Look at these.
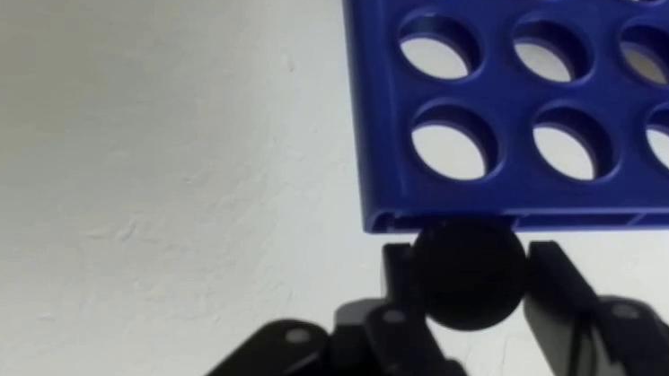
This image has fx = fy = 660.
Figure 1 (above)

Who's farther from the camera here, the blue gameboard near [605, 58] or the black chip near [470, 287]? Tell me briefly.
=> I think the blue gameboard.
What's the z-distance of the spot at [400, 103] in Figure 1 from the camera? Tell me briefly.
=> It's about 16.9 cm away.
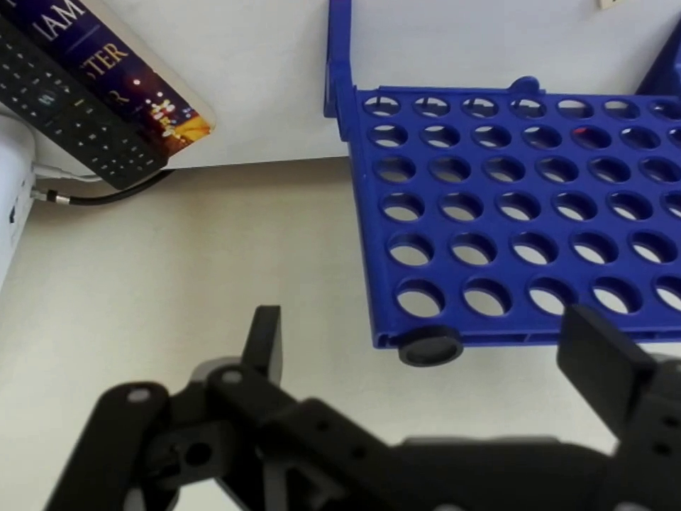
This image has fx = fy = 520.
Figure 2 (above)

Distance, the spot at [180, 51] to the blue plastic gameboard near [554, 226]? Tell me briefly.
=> Somewhere around 28.7 cm.
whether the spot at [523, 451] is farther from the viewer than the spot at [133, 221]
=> no
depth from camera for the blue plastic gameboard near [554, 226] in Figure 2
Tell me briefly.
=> I'd estimate 28.8 cm.
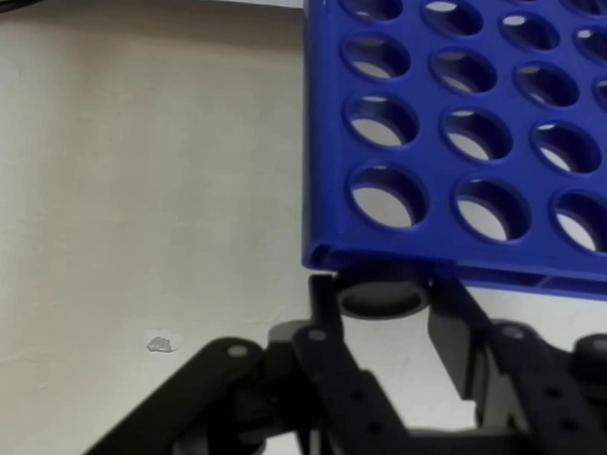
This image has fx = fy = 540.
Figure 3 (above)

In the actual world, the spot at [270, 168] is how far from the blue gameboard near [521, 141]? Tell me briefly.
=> Looks like 19.3 cm.
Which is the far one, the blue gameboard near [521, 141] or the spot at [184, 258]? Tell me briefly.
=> I'd go with the spot at [184, 258].
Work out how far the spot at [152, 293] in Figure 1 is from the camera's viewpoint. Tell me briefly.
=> The spot at [152, 293] in Figure 1 sits about 27.4 cm away.
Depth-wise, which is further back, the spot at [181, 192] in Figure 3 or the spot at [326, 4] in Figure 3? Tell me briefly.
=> The spot at [181, 192] in Figure 3 is the more distant one.
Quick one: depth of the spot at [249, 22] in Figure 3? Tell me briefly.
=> 40.4 cm, roughly.
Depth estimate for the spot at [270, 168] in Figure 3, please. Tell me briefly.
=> Approximately 35.1 cm.
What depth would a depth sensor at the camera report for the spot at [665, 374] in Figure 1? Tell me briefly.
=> 9.8 cm, roughly.
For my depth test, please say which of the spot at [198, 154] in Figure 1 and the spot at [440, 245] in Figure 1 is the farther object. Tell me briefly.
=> the spot at [198, 154] in Figure 1
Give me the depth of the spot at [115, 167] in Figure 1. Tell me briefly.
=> It's roughly 28.4 cm from the lens.
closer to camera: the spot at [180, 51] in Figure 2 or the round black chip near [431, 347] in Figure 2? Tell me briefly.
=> The round black chip near [431, 347] in Figure 2, by the look of it.
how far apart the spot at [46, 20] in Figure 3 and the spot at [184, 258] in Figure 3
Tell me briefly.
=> 21.1 cm or so.
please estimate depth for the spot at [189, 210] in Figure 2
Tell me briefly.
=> About 49.3 cm from the camera.
